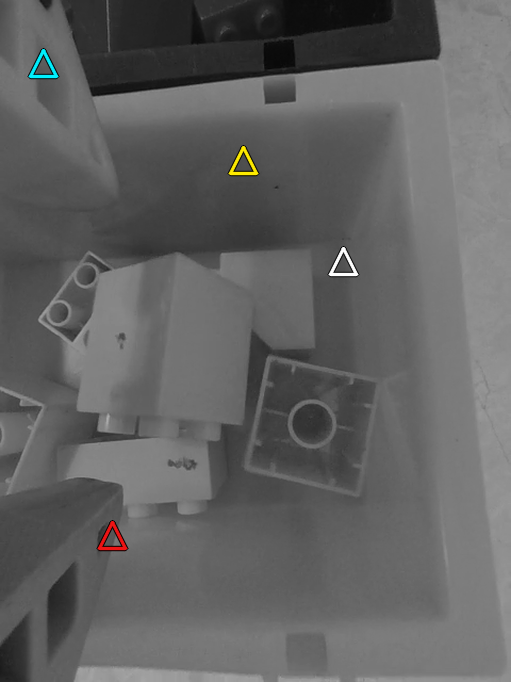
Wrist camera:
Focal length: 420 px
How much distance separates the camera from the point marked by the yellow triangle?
104 mm

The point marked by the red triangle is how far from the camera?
83 mm

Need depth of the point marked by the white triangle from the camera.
158 mm

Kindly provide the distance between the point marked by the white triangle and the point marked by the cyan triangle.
115 mm

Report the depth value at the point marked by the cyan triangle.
68 mm

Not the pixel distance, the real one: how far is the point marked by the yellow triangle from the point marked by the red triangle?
90 mm

